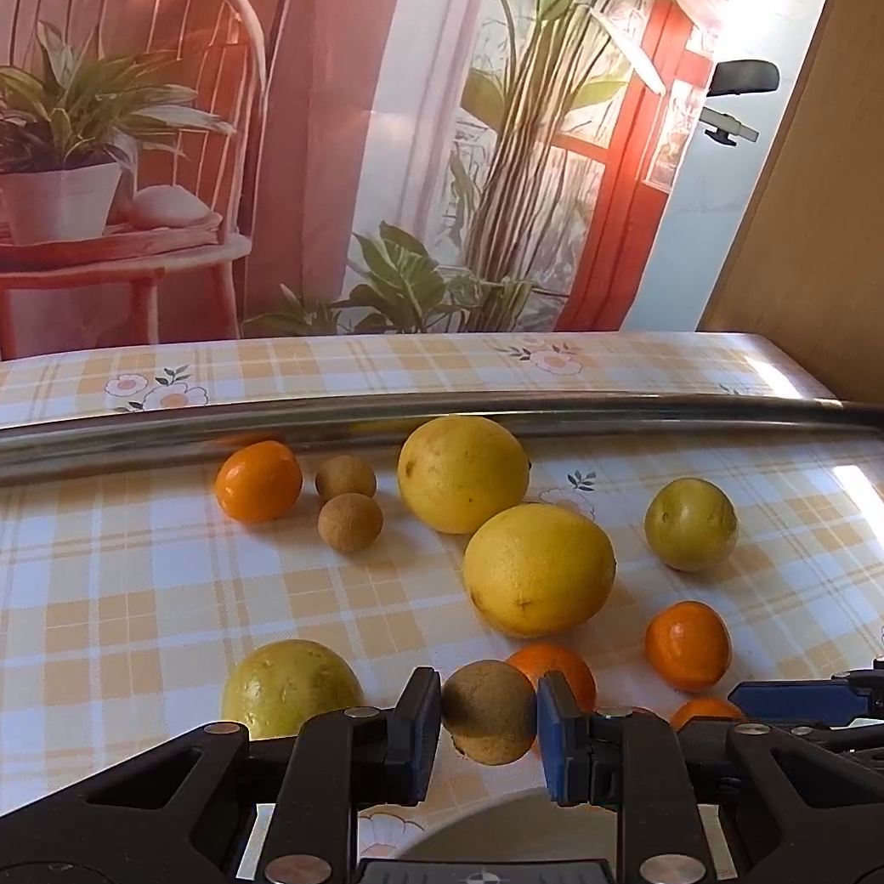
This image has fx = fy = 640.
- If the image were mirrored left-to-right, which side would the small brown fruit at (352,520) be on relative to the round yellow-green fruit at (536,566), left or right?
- Right
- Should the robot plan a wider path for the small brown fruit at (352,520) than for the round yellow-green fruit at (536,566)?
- No
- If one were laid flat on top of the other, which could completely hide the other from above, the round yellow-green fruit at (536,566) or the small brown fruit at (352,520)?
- The round yellow-green fruit
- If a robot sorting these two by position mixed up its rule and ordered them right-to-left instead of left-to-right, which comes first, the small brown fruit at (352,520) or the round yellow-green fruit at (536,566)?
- The round yellow-green fruit
